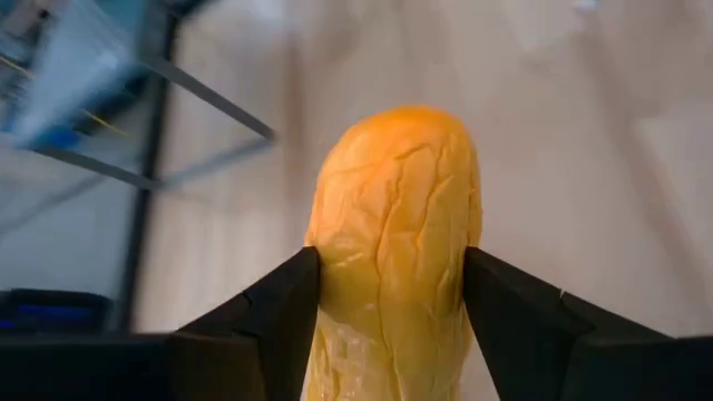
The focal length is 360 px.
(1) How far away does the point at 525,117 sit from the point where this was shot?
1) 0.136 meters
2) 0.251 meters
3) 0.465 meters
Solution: 2)
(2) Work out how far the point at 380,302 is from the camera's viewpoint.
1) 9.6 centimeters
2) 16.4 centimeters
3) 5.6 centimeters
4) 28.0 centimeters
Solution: 1)
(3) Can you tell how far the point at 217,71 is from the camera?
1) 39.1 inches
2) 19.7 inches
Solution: 2)
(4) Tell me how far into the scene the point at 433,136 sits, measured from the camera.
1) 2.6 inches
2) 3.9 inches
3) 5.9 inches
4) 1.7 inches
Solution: 2)
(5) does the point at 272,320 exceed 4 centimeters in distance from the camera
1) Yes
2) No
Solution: 1)
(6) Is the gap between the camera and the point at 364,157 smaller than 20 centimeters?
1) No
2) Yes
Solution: 2)
